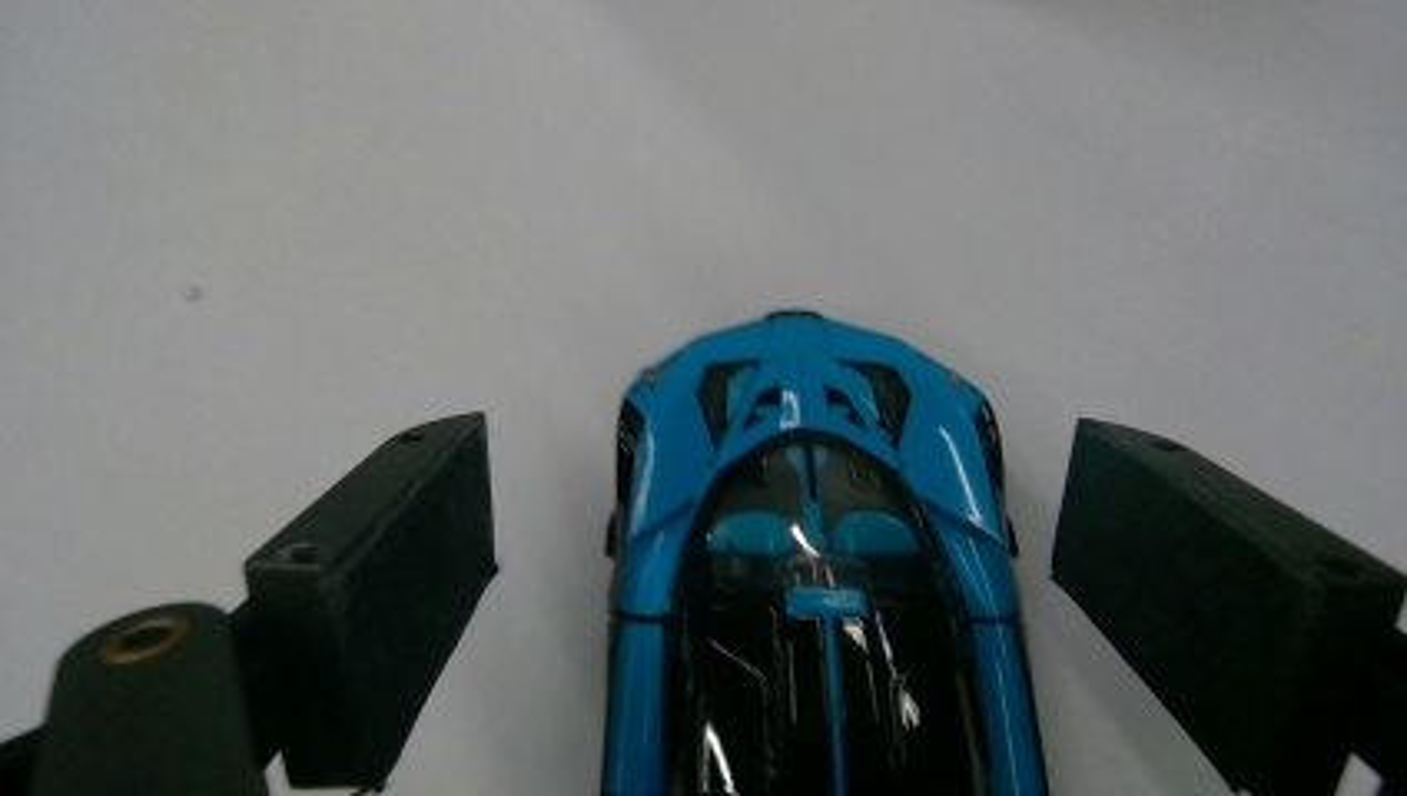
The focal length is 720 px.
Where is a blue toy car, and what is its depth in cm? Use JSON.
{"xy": [817, 655], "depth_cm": 10.0}
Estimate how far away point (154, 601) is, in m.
0.138
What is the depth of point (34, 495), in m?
0.148
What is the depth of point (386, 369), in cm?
15.9
